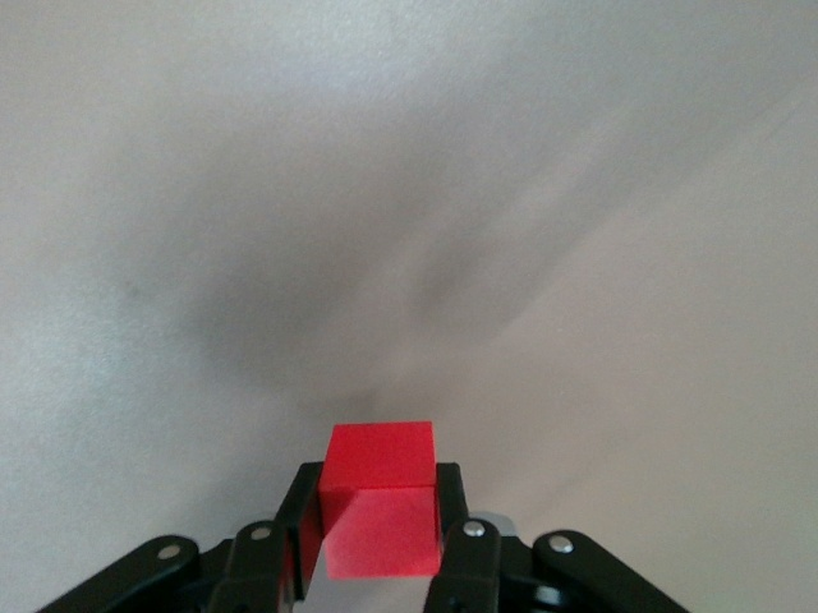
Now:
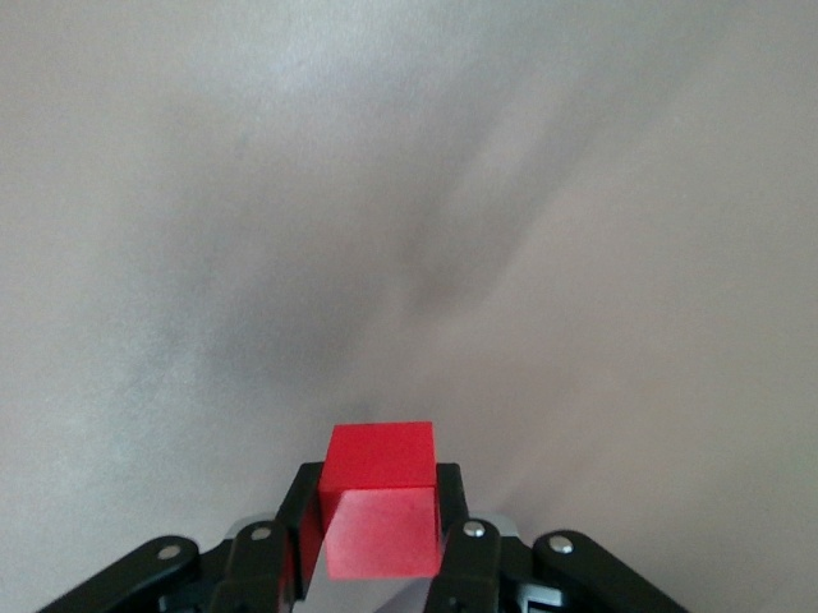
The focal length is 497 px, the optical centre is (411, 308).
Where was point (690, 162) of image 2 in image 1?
[570, 367]
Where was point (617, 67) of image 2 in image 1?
[509, 280]
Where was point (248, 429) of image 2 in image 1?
[108, 540]
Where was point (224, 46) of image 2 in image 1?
[124, 211]
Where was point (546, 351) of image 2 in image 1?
hidden
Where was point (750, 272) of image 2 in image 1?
[617, 463]
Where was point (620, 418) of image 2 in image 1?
hidden
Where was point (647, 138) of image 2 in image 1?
[531, 342]
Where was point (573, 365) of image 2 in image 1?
hidden
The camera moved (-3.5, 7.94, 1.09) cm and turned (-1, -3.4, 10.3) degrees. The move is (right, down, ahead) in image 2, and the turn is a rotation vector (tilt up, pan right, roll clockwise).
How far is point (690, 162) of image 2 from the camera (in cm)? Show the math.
In image 1: (570, 367)
Lens distortion: small
Corrected for the turn = (570, 367) rotated by (1, 3.4, -10.3) degrees = (610, 327)
Disparity in y = 327 - 162 = 165 px
Pixels from centre = 327 - 308 = 19 px
Depth = (focal length · move down - pixels from centre · move ahead) / disparity = (497 · 7.94 - 19 · 1.09) / 165 = (3946.18 - 20.71) / 165 = 3925.47 / 165 = 23.8 cm
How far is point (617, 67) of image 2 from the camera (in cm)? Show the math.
In image 1: (509, 280)
Lens distortion: small
Corrected for the turn = (509, 280) rotated by (1, 3.4, -10.3) degrees = (533, 251)
Disparity in y = 251 - 67 = 184 px
Pixels from centre = 251 - 308 = -57 px
Depth = (focal length · move down - pixels from centre · move ahead) / disparity = (497 · 7.94 - (-57) · 1.09) / 184 = (3946.18 - (-62.13)) / 184 = 4008.31 / 184 = 21.8 cm
